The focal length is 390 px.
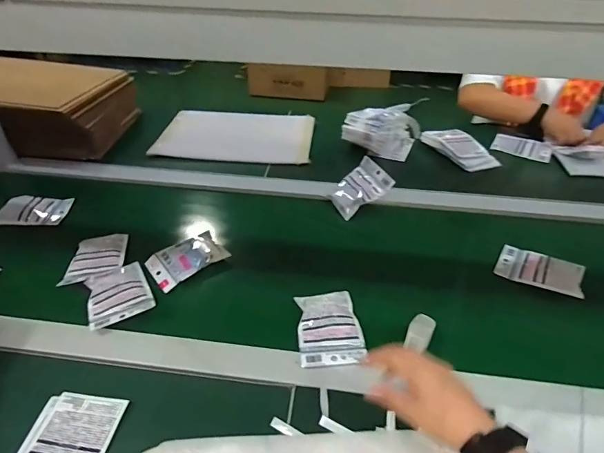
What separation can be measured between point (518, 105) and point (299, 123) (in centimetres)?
65.2

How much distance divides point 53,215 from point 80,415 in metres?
0.466

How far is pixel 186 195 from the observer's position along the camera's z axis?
801 mm

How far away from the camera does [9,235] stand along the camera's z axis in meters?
0.783

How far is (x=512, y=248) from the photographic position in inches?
30.07

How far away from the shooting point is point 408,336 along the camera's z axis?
1.918 ft

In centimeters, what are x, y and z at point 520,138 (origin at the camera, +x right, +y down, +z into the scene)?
(58.6, -23.7, 105.6)

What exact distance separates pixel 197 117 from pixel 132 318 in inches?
23.02

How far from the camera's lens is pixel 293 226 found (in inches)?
32.17

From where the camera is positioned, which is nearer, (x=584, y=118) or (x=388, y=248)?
(x=388, y=248)

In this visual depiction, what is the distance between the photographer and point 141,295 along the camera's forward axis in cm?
64.2

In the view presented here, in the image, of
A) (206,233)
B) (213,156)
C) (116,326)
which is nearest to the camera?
(116,326)

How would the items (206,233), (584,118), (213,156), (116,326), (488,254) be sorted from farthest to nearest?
1. (584,118)
2. (213,156)
3. (488,254)
4. (206,233)
5. (116,326)

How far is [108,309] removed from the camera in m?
0.622

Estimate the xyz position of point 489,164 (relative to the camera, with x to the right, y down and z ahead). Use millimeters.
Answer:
(470, -155, 984)

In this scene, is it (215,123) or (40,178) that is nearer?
(40,178)

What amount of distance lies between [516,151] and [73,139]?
1.105 m

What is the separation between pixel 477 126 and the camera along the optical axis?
1.303 m

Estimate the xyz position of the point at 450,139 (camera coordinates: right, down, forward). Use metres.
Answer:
(0.383, -0.224, 1.015)

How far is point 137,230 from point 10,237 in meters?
0.246

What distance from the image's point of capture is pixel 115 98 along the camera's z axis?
101.3 centimetres

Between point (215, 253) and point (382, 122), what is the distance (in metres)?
0.532

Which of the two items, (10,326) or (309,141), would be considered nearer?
(10,326)
